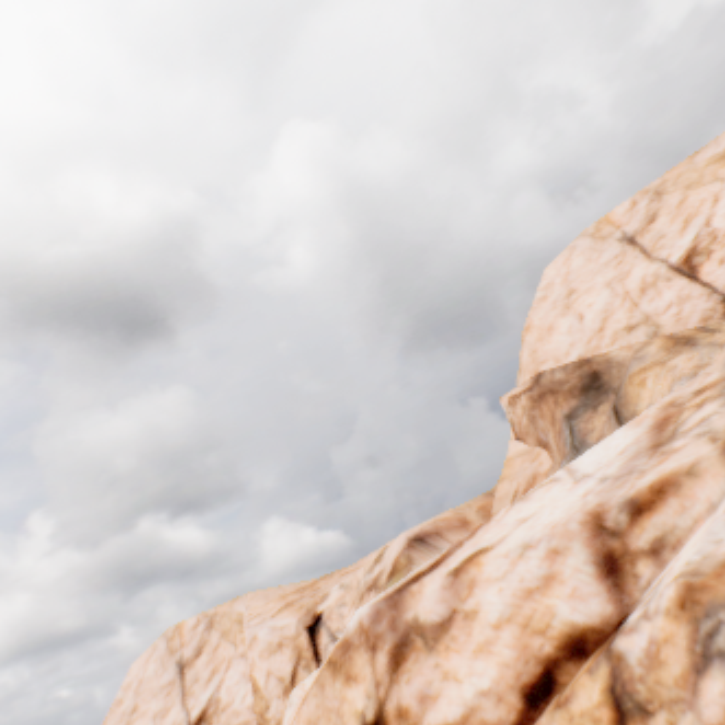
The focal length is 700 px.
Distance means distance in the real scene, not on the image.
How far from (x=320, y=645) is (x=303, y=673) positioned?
5.49 feet

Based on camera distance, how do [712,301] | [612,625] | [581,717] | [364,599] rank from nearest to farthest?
[581,717] → [612,625] → [712,301] → [364,599]

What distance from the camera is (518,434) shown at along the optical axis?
36.6 meters

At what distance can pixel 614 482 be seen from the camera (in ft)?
43.2

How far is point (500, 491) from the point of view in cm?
3604

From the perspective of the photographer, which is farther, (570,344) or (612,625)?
(570,344)

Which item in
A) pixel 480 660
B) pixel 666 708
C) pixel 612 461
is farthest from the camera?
pixel 612 461

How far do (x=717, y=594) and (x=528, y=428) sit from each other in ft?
85.9

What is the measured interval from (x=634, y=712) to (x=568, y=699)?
1074 millimetres

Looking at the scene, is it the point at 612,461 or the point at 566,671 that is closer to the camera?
the point at 566,671

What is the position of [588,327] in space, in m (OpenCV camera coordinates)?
(11.88, -1.99, 36.66)

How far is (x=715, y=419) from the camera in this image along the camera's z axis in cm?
1306

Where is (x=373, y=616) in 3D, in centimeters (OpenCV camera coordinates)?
(24, 497, 1445)

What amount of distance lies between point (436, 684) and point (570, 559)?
3.35 metres

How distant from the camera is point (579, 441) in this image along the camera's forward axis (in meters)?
31.3

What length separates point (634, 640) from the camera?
1055 cm

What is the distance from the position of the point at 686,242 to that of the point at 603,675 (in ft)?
93.5

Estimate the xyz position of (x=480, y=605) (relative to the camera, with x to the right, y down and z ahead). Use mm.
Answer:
(2192, 4385, 13318)

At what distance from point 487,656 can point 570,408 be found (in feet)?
68.7

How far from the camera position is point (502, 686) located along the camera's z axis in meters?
12.6

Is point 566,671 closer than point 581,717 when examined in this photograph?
No

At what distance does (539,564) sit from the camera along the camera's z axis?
1297cm

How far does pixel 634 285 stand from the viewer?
116 ft
